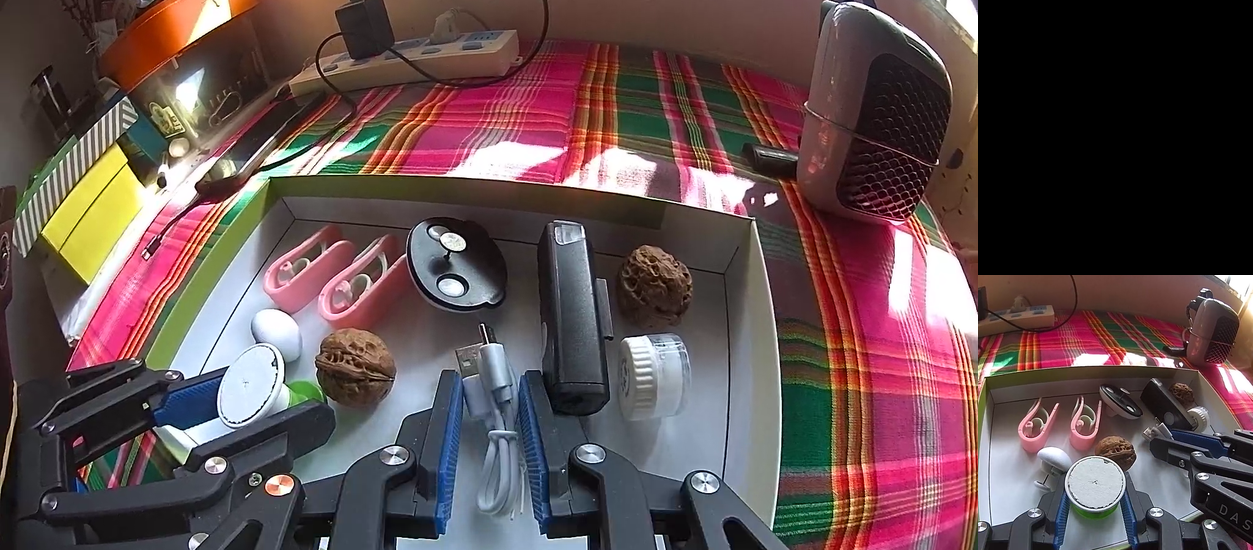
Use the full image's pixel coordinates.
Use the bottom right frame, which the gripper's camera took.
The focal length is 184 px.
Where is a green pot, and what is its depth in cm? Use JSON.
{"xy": [1094, 511], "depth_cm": 9.0}
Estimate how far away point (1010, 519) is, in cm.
10.6
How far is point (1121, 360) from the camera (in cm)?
23.9
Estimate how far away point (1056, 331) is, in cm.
27.9
